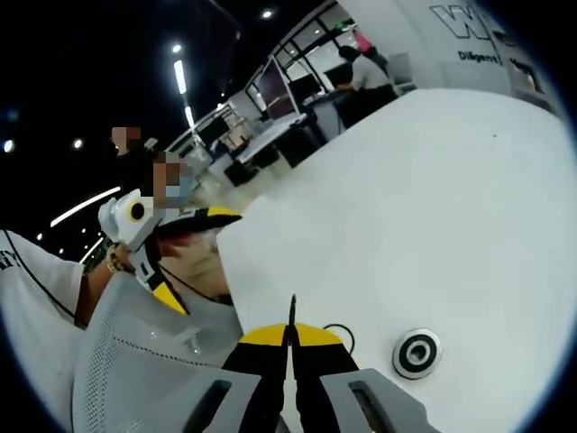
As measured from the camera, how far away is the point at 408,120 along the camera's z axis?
1.353 ft

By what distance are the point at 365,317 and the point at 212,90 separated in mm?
5143

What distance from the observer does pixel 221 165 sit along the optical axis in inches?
135.73

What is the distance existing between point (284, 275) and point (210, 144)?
3.759 metres

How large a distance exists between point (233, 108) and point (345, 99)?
400.7 centimetres

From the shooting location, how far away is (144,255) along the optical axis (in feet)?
0.630

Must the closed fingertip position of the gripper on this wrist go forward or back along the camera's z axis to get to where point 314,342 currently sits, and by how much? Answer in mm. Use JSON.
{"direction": "back", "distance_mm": 46}

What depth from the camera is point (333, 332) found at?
0.168m

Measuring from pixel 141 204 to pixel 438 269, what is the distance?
355 millimetres

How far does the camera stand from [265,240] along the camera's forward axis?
35.5 centimetres

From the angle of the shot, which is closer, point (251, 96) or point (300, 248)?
point (300, 248)

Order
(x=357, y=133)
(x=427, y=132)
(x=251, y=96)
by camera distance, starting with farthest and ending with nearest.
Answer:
(x=251, y=96) > (x=357, y=133) > (x=427, y=132)

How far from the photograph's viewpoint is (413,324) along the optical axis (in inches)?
5.09

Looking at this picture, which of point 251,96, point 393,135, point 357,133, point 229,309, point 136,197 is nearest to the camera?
point 136,197

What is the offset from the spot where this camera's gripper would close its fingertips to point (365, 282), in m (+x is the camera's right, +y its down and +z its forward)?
(0.077, -0.004, 0.064)

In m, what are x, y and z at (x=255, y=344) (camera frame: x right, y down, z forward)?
(-0.016, 0.053, 0.075)

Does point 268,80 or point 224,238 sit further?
point 268,80

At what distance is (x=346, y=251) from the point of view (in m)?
0.235

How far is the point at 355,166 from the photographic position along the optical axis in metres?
0.373

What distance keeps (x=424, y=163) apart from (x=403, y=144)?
0.104m

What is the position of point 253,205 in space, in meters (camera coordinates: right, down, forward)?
(-0.102, -0.066, 0.514)

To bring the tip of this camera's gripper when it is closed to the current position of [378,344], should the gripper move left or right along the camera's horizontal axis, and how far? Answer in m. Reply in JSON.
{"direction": "right", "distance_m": 0.074}

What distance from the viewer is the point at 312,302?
0.683 feet

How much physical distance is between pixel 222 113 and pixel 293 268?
17.538 feet

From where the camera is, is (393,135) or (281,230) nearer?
(281,230)

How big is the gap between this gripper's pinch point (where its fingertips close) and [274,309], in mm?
113

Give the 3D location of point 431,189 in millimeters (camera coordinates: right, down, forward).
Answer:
(204, -57, 218)
